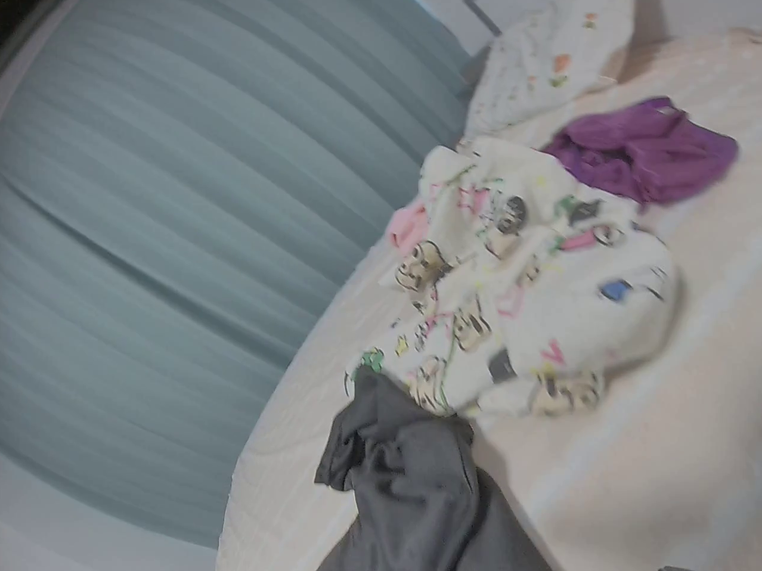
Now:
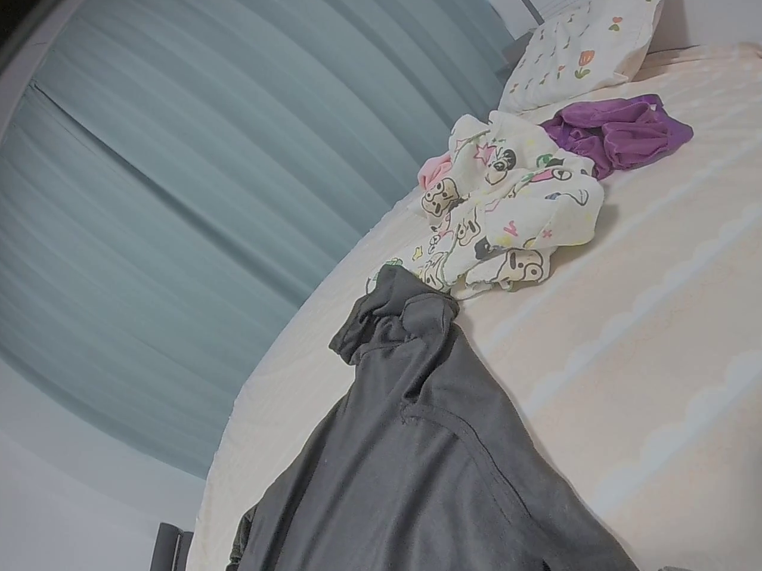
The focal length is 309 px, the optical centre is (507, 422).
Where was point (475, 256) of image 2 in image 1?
[490, 376]
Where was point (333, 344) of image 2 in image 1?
[320, 476]
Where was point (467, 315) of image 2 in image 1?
[489, 442]
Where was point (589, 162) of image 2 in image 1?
[633, 205]
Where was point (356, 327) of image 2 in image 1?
[342, 452]
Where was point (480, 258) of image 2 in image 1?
[497, 380]
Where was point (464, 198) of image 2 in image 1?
[452, 265]
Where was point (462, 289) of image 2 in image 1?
[474, 412]
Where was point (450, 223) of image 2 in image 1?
[439, 304]
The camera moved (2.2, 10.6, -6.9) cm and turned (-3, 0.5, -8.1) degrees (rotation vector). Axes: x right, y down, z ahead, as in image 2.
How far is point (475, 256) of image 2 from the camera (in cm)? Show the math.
Match in image 1: (490, 376)
Lens distortion: too large to triangulate
Depth ≈ 25.1 cm
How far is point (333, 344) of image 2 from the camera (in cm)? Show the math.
Match in image 1: (320, 476)
Lens distortion: too large to triangulate
Depth ≈ 35.1 cm
